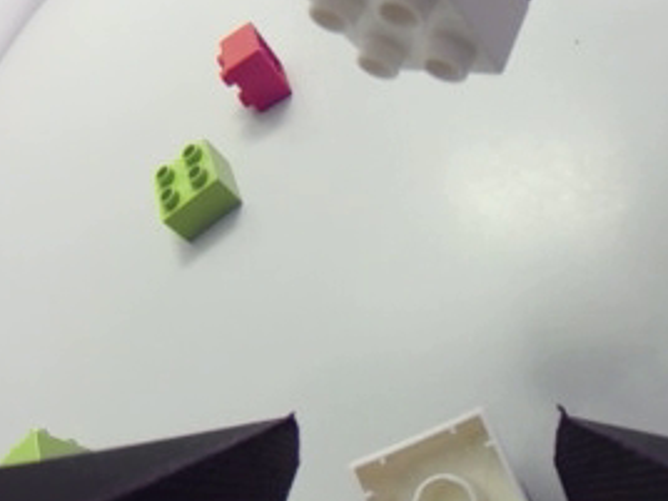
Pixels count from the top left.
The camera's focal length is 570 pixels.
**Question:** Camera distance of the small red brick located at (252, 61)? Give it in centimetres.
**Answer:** Approximately 24.9 cm

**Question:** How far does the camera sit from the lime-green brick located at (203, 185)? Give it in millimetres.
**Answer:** Approximately 233 mm

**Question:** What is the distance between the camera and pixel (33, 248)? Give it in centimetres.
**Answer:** Approximately 32.8 cm

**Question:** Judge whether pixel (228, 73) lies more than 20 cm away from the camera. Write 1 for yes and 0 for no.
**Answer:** 1

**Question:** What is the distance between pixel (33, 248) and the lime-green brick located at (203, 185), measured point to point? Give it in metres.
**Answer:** Approximately 0.170 m

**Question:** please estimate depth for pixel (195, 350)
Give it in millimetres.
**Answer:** Approximately 217 mm

